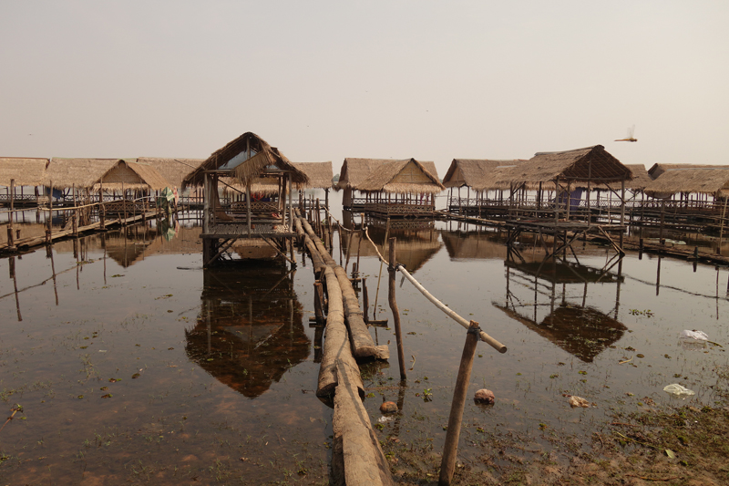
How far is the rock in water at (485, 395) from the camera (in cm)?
584.8
